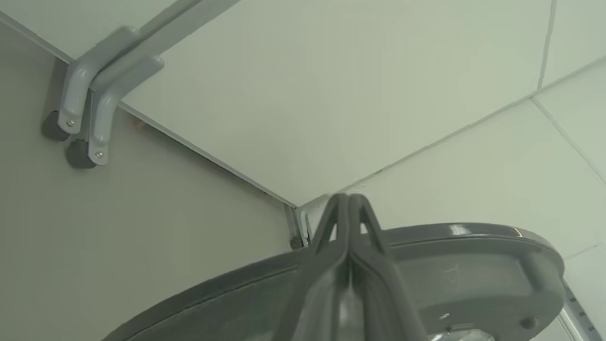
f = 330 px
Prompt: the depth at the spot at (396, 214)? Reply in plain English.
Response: The z-distance from the camera to the spot at (396, 214) is 1238 millimetres.

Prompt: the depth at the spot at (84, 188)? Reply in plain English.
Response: The z-distance from the camera to the spot at (84, 188) is 720 millimetres.

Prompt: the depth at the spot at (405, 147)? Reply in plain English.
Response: The z-distance from the camera to the spot at (405, 147) is 1246 millimetres.

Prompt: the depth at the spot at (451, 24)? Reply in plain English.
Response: The z-distance from the camera to the spot at (451, 24) is 814 millimetres.

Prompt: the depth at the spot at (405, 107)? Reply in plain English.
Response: The z-distance from the camera to the spot at (405, 107) is 1054 millimetres.

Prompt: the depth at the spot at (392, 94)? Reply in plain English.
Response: The z-distance from the camera to the spot at (392, 94) is 994 millimetres.

